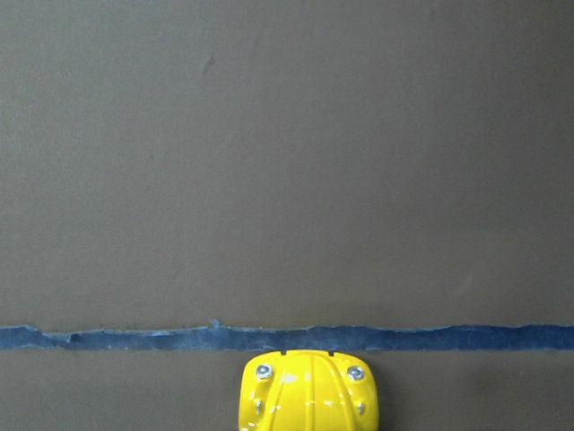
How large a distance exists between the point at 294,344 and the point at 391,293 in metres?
0.043

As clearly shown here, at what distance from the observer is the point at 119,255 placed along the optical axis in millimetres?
163

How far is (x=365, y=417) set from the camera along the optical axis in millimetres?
138

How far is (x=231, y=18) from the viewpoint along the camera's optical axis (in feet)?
0.555

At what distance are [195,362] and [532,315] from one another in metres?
0.133

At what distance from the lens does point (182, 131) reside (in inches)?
6.54

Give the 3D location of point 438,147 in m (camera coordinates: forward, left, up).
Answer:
(0.167, -0.060, 0.028)

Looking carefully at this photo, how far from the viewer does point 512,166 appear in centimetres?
16.7

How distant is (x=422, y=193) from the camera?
0.545 ft

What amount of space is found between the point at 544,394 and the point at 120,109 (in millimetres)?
201

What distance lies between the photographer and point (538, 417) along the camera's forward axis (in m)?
0.161

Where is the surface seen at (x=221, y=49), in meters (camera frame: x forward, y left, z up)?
(0.168, 0.026, 0.068)

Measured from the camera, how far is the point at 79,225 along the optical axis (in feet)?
0.535

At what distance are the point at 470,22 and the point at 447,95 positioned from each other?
32 millimetres

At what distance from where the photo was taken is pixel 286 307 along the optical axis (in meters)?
0.162

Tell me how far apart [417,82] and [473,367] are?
115 millimetres

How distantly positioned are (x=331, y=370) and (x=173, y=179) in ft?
0.305

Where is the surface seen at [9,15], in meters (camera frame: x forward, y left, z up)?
(0.168, 0.113, 0.082)
